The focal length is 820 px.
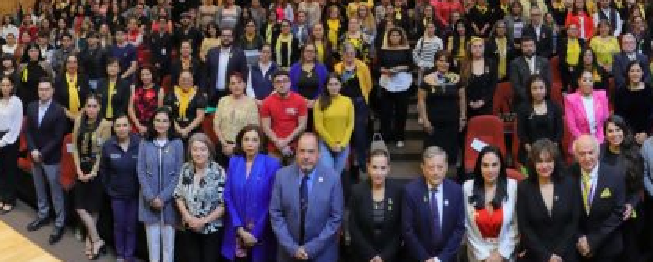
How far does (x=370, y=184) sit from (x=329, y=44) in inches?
149

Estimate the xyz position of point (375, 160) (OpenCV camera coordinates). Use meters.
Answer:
(0.29, 0.17, 4.78)

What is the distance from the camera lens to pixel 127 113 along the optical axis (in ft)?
24.4

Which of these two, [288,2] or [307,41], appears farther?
[288,2]

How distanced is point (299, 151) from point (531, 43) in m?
2.83

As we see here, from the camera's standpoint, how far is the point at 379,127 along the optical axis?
7.97m

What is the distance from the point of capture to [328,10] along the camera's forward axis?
10.0m

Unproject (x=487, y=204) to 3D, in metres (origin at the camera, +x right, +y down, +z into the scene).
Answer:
(0.96, 0.44, 4.80)

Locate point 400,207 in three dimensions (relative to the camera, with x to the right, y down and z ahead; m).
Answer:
(0.45, 0.46, 4.94)

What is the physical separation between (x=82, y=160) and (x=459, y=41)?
375 cm

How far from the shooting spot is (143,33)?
32.2 ft

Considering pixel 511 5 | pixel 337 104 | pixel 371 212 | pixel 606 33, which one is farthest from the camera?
pixel 511 5

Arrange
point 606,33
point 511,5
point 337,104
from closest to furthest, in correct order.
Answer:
point 337,104
point 606,33
point 511,5

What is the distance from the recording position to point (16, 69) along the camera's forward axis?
8.72 meters

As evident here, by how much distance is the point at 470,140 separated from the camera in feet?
22.7

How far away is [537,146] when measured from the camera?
4723 mm

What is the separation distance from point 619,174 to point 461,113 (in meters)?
2.51

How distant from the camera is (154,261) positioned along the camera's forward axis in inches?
245

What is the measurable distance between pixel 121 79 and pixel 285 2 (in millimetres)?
3977

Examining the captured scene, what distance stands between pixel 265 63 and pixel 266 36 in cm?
161

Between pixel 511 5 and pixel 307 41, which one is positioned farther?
pixel 511 5

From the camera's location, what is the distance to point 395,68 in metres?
7.67

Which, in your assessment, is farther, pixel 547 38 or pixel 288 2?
pixel 288 2
